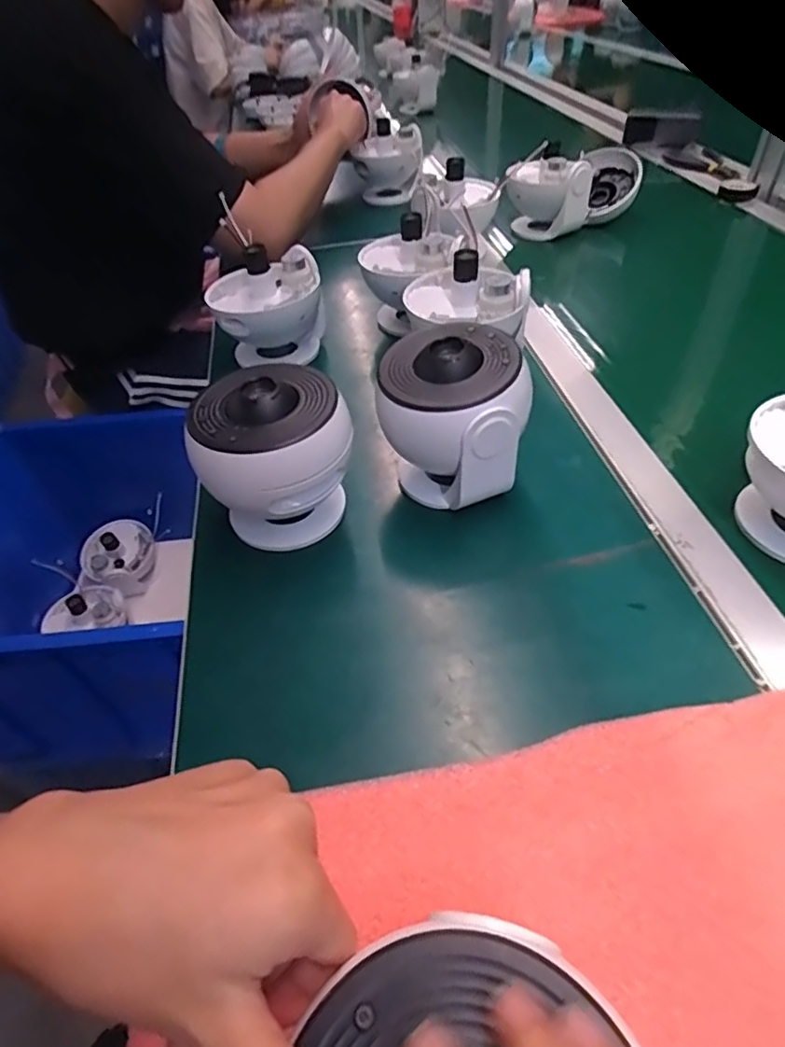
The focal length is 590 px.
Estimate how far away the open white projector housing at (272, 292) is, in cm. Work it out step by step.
Edge pixels: (221, 194), (311, 362)
Real span ≈ 20.7 cm
Span in pixels = √((311 - 221)² + (362 - 194)²) = 191 px
Depth = focal length · real span / span in pixels = 590 · 20.7 / 191 = 63.9 cm
